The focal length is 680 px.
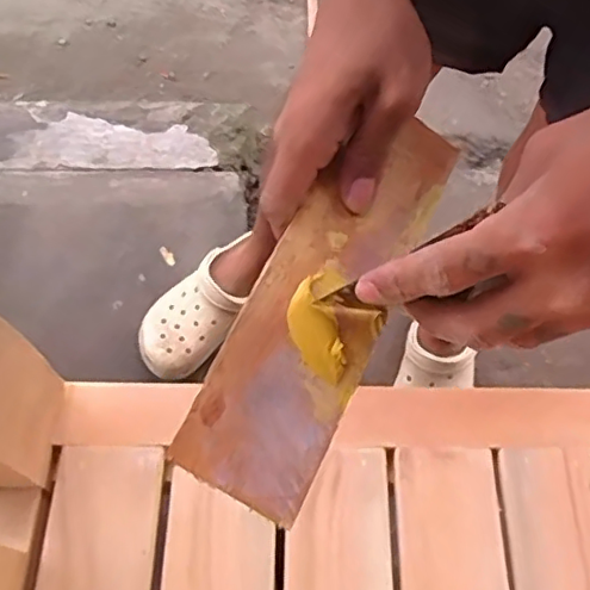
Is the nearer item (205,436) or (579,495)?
(205,436)

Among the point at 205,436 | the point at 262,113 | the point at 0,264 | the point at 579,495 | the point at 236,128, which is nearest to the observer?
the point at 205,436

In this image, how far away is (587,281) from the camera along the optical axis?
0.219 meters

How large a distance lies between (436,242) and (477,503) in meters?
0.343

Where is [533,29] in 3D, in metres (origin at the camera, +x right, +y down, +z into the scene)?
(0.195, -0.217, 0.527)

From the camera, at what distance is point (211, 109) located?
47.76 inches

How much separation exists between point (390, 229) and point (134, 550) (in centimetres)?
31.6

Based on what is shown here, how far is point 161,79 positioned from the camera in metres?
1.411

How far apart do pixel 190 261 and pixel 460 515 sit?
0.650 metres

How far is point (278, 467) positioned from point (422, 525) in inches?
10.66

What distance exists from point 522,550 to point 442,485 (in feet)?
0.232

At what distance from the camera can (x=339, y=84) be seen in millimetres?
289

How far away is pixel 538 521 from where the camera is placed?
0.525 m

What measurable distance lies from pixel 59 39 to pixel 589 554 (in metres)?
1.411

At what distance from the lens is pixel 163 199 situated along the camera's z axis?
110.1cm

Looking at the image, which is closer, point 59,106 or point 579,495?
point 579,495

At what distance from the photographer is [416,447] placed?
0.538m

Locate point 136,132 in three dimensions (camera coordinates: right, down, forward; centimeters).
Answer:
(-27.0, -27.9, 115.9)

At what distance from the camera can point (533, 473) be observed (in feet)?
1.763

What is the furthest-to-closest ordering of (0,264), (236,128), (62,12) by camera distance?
1. (62,12)
2. (236,128)
3. (0,264)

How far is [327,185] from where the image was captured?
317 millimetres

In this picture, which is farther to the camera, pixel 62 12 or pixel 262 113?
pixel 62 12

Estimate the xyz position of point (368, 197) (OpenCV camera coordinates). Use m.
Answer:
(0.035, -0.047, 0.321)
